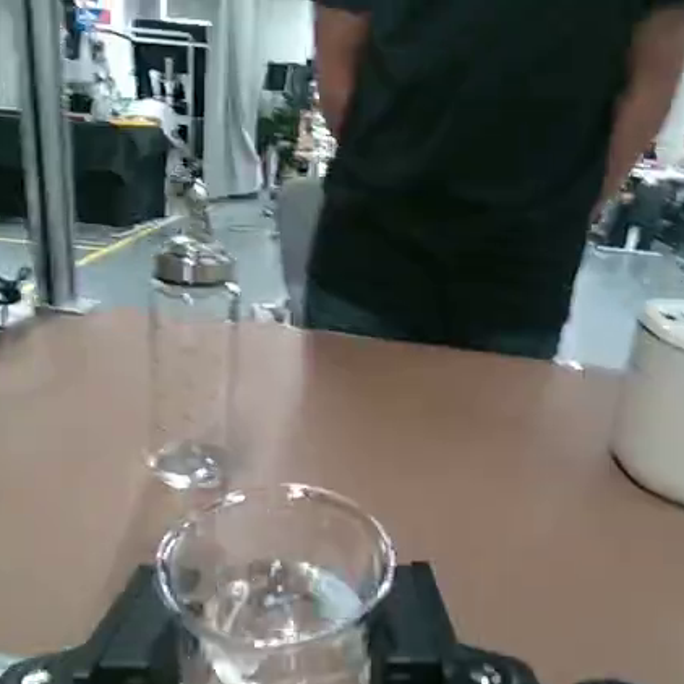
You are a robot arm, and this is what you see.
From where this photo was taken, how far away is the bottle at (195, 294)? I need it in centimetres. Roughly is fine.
40 cm.
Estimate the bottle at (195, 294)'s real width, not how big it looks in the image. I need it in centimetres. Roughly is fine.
6 cm.
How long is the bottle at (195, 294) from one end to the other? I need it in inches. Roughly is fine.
7 in.
